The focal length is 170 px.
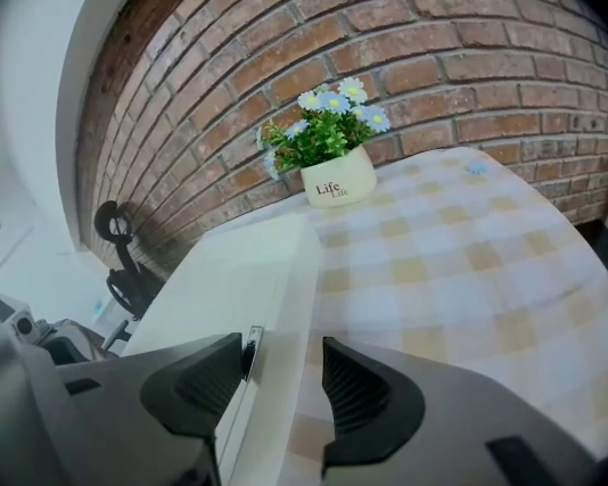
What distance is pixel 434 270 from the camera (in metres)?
0.141

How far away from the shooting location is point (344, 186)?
0.259m

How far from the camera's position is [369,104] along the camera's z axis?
0.834 feet

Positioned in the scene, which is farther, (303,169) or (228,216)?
(228,216)

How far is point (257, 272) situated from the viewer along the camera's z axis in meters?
0.152

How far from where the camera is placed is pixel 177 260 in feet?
2.440

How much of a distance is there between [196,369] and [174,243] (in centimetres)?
79.6

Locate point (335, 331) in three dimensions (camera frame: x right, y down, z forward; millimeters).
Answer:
(29, 79, 142)

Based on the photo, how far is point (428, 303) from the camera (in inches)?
4.87

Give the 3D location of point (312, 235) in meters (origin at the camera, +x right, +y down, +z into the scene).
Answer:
(0.010, -0.010, 0.210)

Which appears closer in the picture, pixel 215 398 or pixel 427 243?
pixel 215 398

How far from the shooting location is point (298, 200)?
1.244 feet

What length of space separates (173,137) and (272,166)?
0.330 m

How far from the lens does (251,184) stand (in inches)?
16.10

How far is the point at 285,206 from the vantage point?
390 millimetres

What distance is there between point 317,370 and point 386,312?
0.250 ft

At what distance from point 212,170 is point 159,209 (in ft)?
1.117

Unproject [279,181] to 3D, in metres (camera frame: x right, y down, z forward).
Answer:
(-0.056, -0.146, 0.392)

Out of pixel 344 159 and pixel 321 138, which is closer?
pixel 321 138

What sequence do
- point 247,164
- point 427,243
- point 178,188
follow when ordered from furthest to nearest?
point 178,188
point 247,164
point 427,243

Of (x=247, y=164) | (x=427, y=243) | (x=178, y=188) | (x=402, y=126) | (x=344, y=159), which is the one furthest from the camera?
(x=178, y=188)

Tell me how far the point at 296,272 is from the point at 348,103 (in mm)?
202

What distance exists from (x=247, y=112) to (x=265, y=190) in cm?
18.3
